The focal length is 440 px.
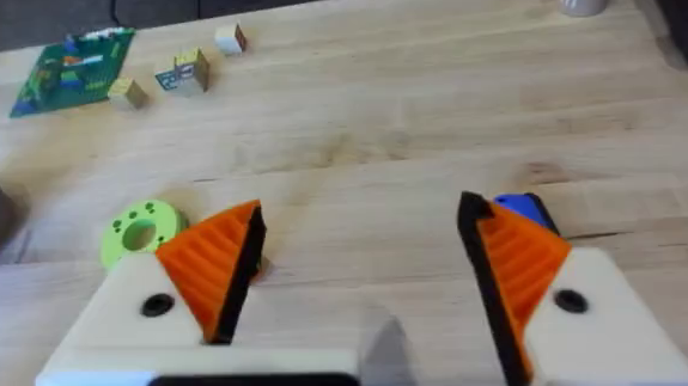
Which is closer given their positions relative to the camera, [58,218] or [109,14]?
[58,218]

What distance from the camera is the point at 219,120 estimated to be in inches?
20.51

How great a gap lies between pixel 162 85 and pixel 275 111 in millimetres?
175

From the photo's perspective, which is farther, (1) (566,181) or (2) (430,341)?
(1) (566,181)

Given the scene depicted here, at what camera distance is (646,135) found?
0.398 metres

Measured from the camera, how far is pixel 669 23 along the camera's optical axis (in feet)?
1.460

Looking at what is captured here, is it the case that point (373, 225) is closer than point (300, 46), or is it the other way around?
point (373, 225)

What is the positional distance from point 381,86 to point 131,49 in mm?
383

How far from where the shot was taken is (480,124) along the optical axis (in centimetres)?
44.1

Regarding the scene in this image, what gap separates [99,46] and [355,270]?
53.2 cm

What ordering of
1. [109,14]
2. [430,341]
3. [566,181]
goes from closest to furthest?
[430,341] < [566,181] < [109,14]

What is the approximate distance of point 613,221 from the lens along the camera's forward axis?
36.9cm

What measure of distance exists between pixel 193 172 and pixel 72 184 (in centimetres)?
15.6

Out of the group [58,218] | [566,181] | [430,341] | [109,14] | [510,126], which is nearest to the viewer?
[430,341]

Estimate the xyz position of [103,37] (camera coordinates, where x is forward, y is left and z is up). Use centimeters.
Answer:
(65.5, 36.1, 23.4)

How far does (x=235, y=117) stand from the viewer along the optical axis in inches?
20.39

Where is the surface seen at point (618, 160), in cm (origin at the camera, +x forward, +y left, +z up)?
(39.3, -25.0, 3.0)

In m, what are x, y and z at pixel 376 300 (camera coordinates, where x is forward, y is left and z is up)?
(0.381, -0.028, -0.093)

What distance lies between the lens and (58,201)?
20.16 inches

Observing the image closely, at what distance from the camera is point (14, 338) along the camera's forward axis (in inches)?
17.27

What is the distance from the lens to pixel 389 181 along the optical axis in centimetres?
43.3

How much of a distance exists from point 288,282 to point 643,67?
41.0 cm

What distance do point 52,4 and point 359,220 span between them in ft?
9.452
